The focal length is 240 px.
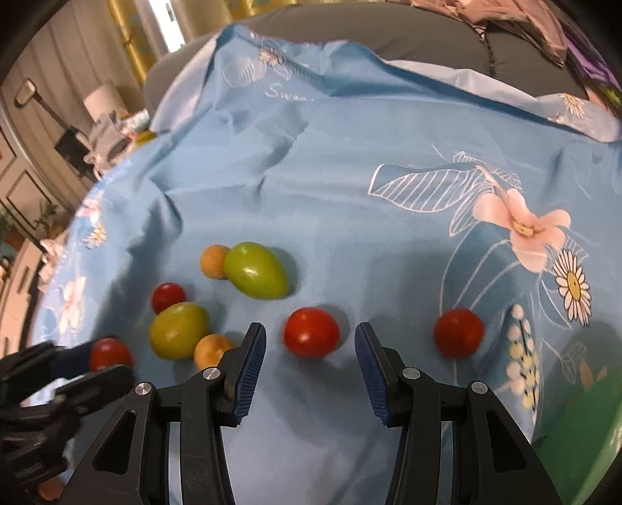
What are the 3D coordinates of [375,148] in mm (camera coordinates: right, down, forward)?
(65, -117, 210)

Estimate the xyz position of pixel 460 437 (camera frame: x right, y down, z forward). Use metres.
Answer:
(0.049, 0.055, 0.051)

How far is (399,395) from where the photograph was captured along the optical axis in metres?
0.07

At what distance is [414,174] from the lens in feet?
0.49

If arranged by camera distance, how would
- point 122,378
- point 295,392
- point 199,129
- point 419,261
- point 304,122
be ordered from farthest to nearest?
point 199,129, point 304,122, point 419,261, point 295,392, point 122,378

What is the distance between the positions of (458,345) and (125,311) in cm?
23.6

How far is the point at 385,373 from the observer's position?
77 millimetres

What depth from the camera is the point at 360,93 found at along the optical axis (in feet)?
1.03

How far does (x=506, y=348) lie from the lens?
83mm

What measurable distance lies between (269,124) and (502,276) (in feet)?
0.87

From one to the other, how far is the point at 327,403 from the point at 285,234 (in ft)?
0.38

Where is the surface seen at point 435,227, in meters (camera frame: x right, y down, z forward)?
(0.088, -0.027, 0.149)

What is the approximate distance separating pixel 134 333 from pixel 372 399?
0.19 m

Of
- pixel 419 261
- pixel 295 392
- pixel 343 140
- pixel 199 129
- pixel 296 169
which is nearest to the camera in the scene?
pixel 295 392

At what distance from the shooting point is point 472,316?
0.332 ft

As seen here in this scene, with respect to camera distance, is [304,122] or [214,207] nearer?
[214,207]

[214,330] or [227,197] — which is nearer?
[214,330]

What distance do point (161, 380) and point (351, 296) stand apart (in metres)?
0.15

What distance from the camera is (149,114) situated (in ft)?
1.35

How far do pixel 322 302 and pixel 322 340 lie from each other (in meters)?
0.03

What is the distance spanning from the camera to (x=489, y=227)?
117 mm

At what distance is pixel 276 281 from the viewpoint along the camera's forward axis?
0.14 metres

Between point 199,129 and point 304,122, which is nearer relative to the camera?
point 304,122
